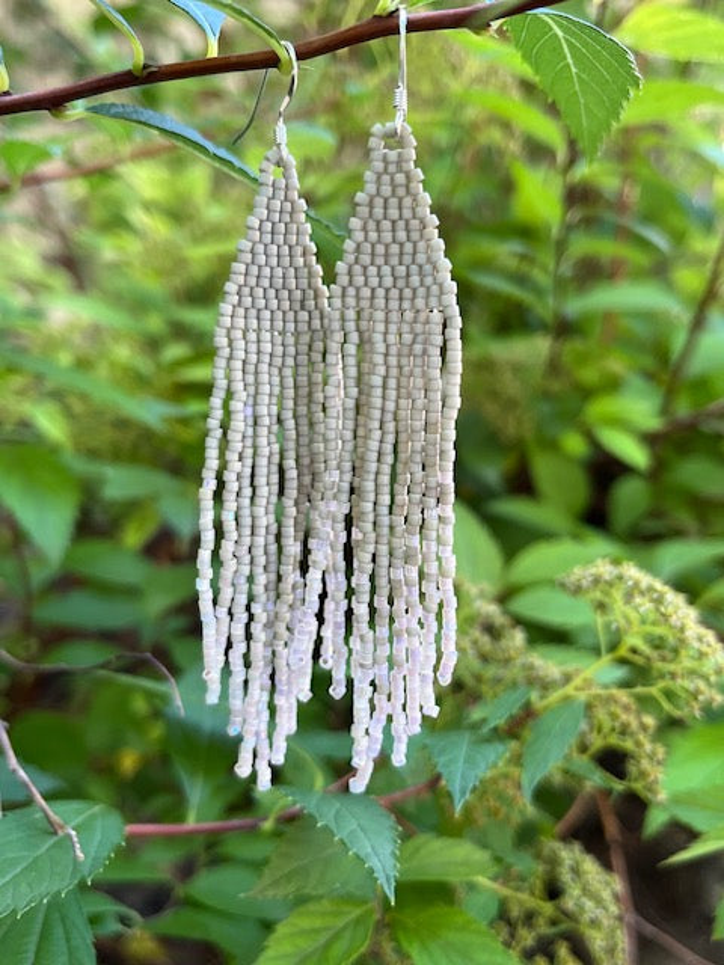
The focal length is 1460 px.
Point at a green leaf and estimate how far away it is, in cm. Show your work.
Location: (199, 150)
Opposite edges: (94, 104), (341, 234)
Size in pixels = √((341 − 94)² + (234 − 104)²) = 279 px
True size ≈ 3.8 cm
Distance = focal length × true size ÷ size in pixels = 1460 × 3.8 ÷ 279 = 19.9 cm
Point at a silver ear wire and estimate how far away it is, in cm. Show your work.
Location: (288, 94)
Opposite edges: (279, 147), (293, 44)
Size in pixels = √((293 − 279)² + (147 − 44)²) = 104 px
True size ≈ 1.4 cm
Distance = focal length × true size ÷ size in pixels = 1460 × 1.4 ÷ 104 = 19.7 cm
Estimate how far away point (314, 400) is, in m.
0.202
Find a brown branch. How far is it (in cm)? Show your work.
Location: (276, 819)
Opposite edges: (128, 837), (436, 786)
Size in pixels = √((436 − 128)² + (837 − 786)²) = 312 px
True size ≈ 4.7 cm
Distance = focal length × true size ÷ size in pixels = 1460 × 4.7 ÷ 312 = 22.0 cm
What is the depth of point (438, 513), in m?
0.199
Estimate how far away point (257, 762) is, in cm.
20.4
